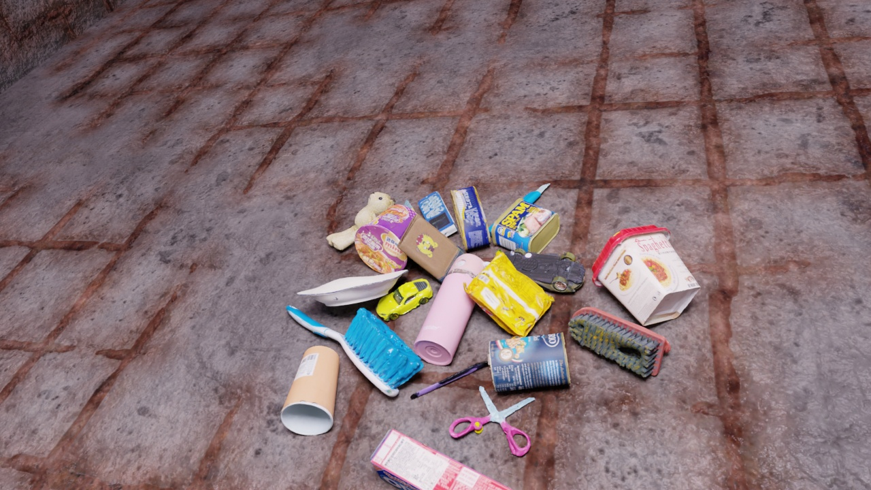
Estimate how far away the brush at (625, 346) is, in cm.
92.5
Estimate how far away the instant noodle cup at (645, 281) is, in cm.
95.4
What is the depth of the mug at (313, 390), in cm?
96.6
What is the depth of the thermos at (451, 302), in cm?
102.5
